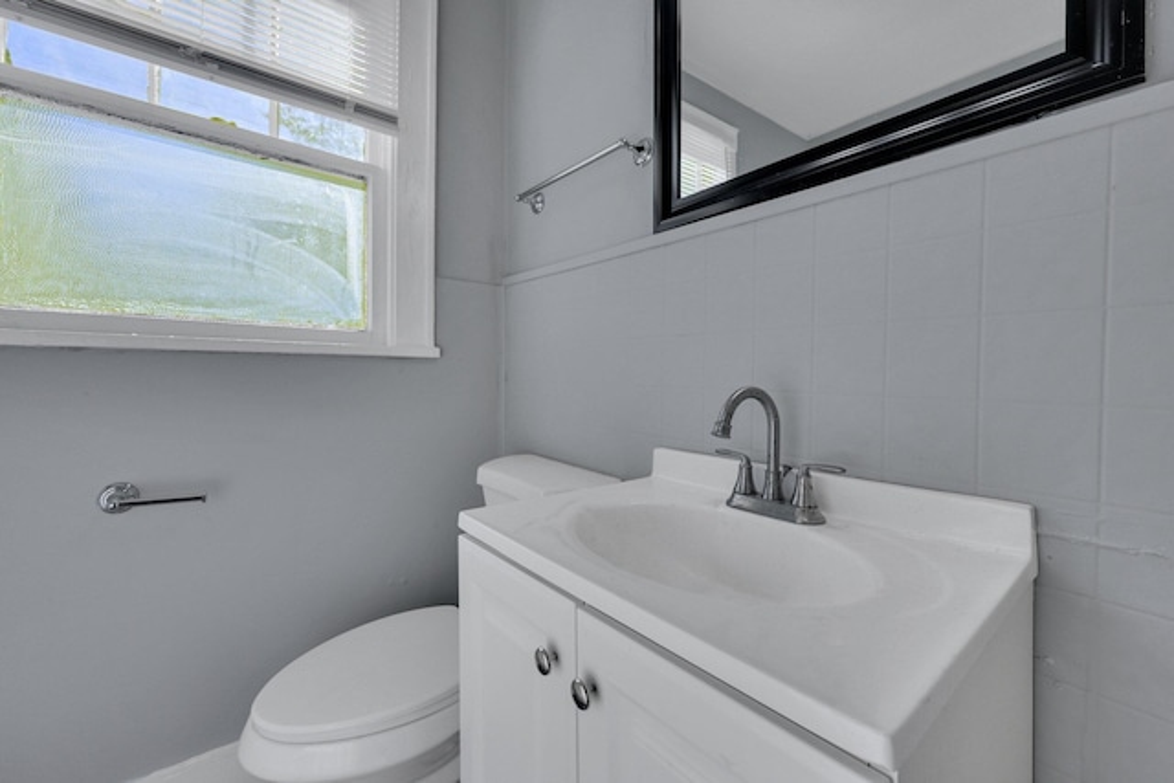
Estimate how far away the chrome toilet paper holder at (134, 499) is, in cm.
99.9
